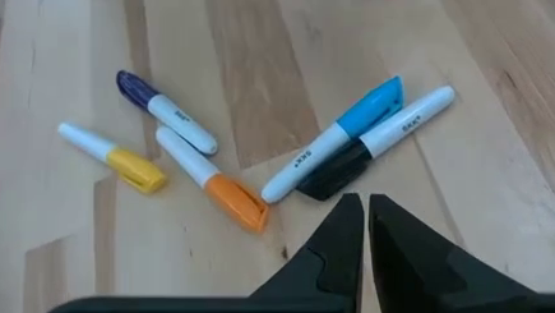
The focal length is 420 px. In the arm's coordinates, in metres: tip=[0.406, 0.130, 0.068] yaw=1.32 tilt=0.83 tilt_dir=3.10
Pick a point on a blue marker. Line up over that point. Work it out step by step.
Blue marker: at (378, 106)
Where the gripper would land: (390, 257)
Gap right in the image ≈ 0.000 m
Gap up in the image ≈ 0.070 m
Image right, in the arm's axes = (cos(yaw), sin(yaw)) = (cos(1.32), sin(1.32)) = (0.248, 0.969)
Image up, in the arm's axes = (-sin(yaw), cos(yaw)) = (-0.969, 0.248)
Move = gap right × image right + gap up × image up = 0.000 × (0.248, 0.969) + 0.070 × (-0.969, 0.248) = (-0.068, 0.017) m
Goal = tip + move = (0.406, 0.130) + (-0.068, 0.017) = (0.338, 0.147) m
Distance to move = √((-0.068)² + 0.017²) = 0.070 m
Already lined up (within 0.02 m)? 0.070 ≥ 0.02, so no
